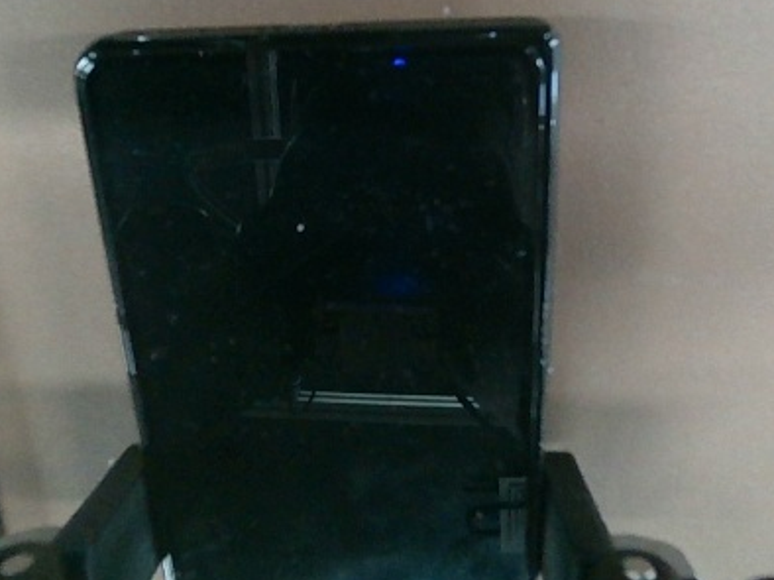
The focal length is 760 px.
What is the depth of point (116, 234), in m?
0.118
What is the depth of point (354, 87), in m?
0.108
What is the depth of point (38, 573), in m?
0.108
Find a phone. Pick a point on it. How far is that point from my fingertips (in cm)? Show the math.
Where the fingertips would meet: at (357, 478), depth ≈ 16.4 cm
Phone: at (327, 197), depth ≈ 11.4 cm
Ahead = object depth − fingertip depth = 11.4 − 16.4 = -5.0 cm
Right of the fingertips ≈ -0.1 cm
Down from the fingertips ≈ -6.0 cm
Straight-line distance = √(ahead² + right² + down²) = √((-5.0)² + (-0.1)² + (-6.0)²) = 7.8 cm
